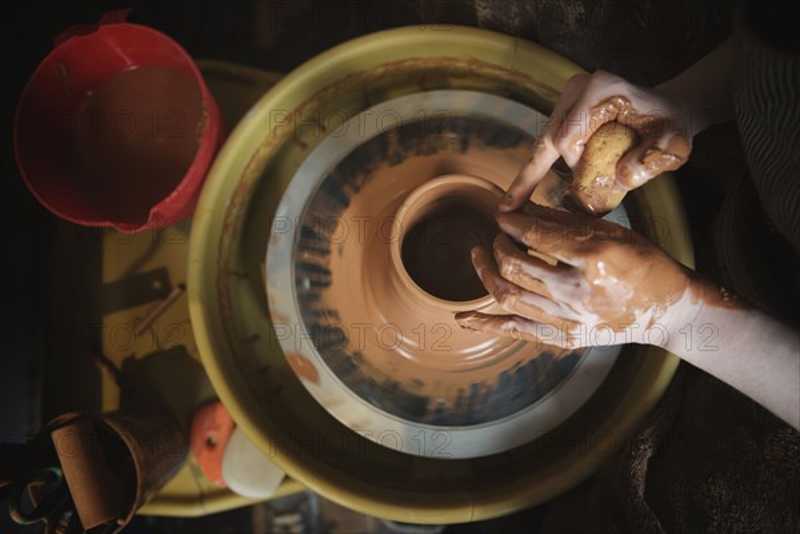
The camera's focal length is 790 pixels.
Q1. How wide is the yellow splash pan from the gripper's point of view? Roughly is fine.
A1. 17 in

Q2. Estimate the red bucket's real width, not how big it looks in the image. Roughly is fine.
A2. 8 in

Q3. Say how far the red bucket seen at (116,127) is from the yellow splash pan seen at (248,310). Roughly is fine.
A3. 9 in

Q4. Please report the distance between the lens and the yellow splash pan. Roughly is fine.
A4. 28 in

